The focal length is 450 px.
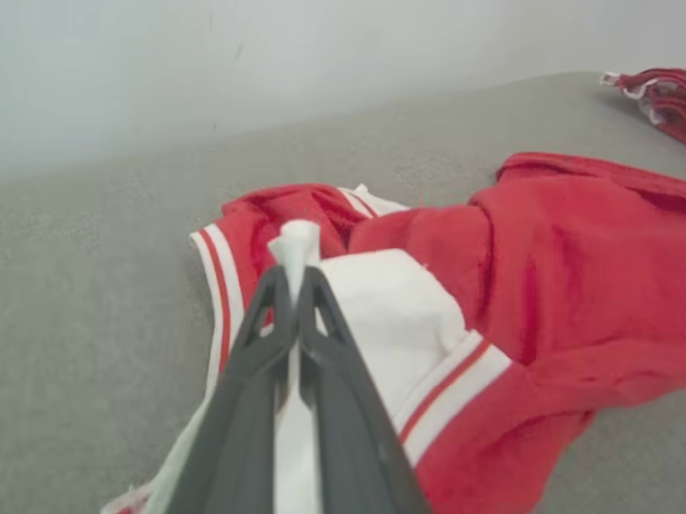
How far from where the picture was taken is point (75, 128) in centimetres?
39.8

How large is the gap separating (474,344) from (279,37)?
0.42m

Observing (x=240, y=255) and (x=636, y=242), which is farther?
(x=636, y=242)

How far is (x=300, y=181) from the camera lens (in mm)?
285

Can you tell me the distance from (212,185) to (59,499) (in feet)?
0.60

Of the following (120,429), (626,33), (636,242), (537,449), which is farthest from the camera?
(626,33)

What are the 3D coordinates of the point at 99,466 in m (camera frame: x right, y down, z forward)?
(-0.083, 0.072, 0.137)

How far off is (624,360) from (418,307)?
9.7 centimetres

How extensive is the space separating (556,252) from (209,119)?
15.40 inches

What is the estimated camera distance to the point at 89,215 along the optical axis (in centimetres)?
22.1

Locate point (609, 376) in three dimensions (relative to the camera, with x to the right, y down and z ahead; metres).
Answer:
(0.107, 0.049, 0.193)

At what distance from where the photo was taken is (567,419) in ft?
0.61

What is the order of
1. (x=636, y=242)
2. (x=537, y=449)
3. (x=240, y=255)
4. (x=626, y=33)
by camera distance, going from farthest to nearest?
(x=626, y=33) > (x=636, y=242) > (x=240, y=255) > (x=537, y=449)

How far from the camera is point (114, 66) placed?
1.268ft

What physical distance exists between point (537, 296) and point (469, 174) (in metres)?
0.15

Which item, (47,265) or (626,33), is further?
(626,33)

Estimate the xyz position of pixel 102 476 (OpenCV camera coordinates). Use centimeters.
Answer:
(-8.1, 7.4, 13.5)

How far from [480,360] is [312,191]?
11.9cm

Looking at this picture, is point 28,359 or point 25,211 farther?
point 25,211

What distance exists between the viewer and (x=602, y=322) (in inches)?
8.45

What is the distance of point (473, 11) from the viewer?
62.8 cm

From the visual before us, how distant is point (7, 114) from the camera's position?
35.2 centimetres

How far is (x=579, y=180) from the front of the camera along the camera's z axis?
11.06 inches
